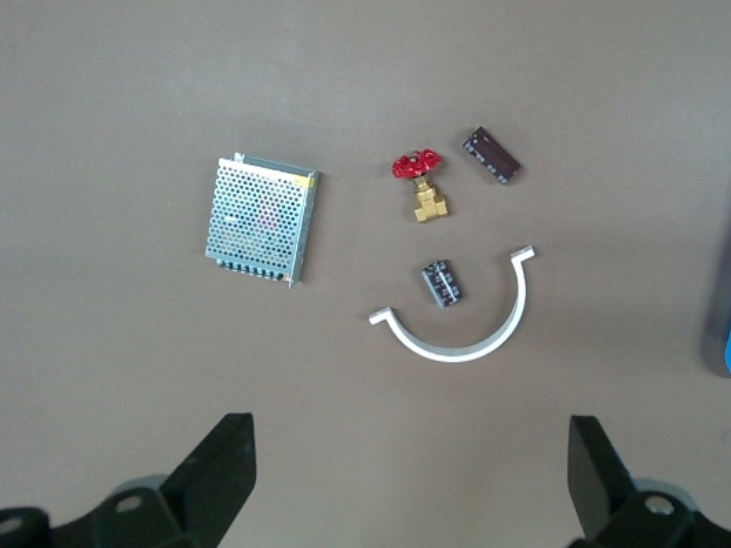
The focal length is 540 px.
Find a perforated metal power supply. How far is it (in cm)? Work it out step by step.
Pixel: (265, 198)
Endpoints: (250, 272), (270, 161)
Apparent size = sqrt((270 - 250)^2 + (272 - 161)^2) = 113 px
Physical size ≈ 12.4 cm
Distance = focal length * physical size / apparent size = 540 * 12.4 / 113 = 59.3 cm
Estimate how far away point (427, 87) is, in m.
0.579
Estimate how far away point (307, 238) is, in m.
0.610
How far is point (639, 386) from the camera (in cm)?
62.4
